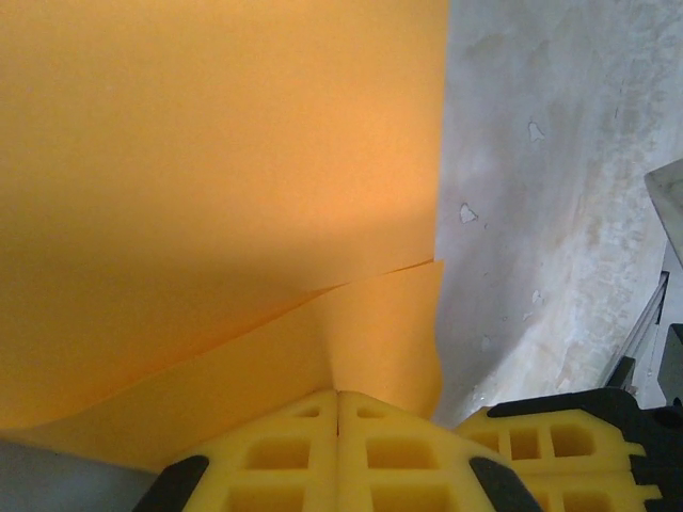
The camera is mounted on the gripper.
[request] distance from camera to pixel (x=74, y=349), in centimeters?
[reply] 5.4cm
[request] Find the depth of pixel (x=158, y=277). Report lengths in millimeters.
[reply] 61mm
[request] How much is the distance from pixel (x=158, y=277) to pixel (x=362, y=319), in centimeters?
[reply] 4.8cm
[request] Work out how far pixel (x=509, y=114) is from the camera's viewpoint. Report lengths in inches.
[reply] 5.3in
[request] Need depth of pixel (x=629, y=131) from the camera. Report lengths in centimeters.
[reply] 25.5cm
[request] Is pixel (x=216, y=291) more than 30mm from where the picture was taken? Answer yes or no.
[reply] yes
